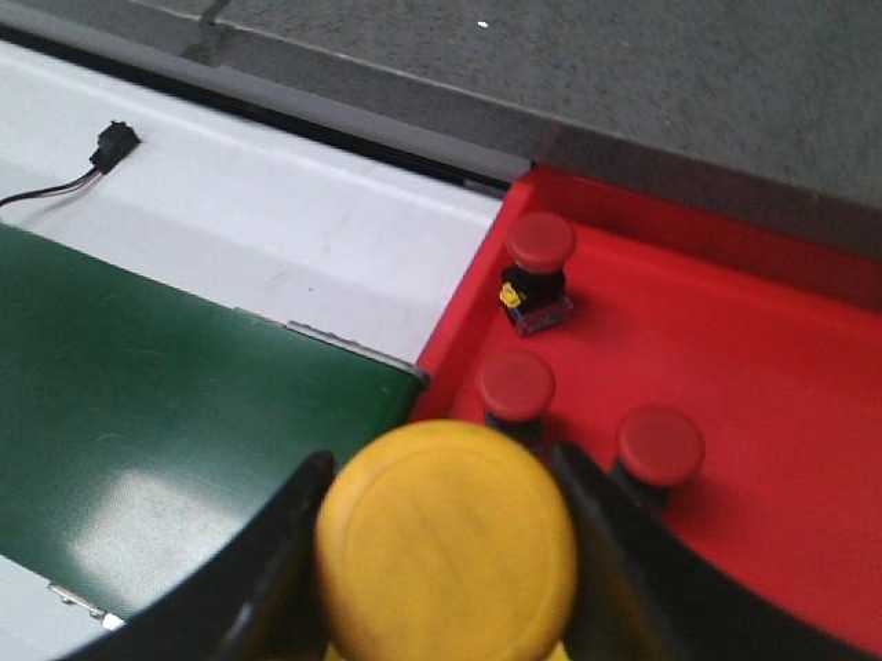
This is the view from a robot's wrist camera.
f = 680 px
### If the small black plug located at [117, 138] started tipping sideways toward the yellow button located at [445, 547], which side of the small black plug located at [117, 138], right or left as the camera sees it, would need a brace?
right

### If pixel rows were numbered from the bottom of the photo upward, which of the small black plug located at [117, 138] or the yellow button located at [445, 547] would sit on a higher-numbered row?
the small black plug

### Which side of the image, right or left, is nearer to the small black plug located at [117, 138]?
left

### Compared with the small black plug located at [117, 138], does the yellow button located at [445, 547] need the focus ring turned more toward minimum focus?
yes

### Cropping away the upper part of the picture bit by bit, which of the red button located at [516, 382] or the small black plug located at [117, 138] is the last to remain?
the red button

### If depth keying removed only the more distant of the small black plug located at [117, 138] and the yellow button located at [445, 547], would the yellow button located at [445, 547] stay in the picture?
yes

